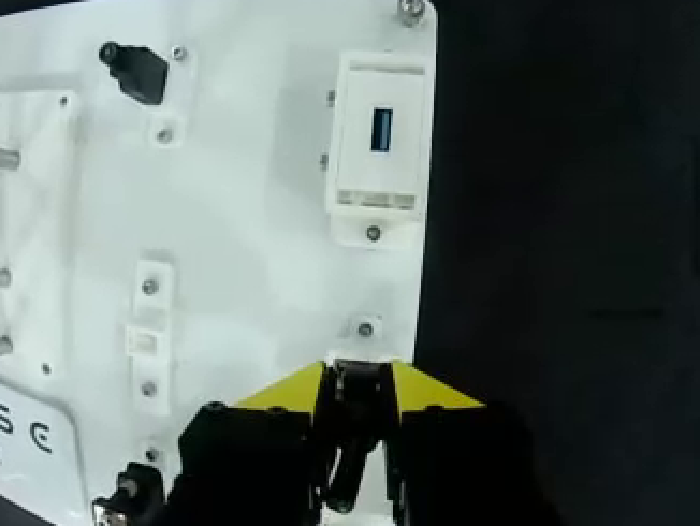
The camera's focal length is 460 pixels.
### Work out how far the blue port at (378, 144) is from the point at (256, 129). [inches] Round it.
2

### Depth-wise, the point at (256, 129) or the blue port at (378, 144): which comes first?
blue port at (378, 144)

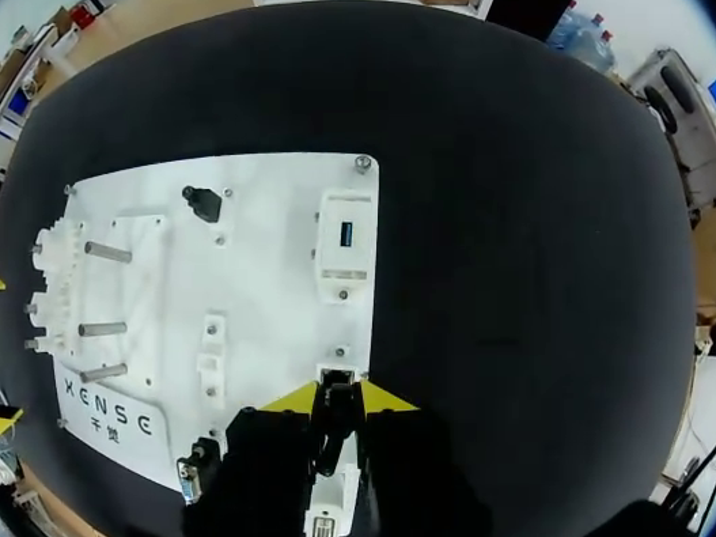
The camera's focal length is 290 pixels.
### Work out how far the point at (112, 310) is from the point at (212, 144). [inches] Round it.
6

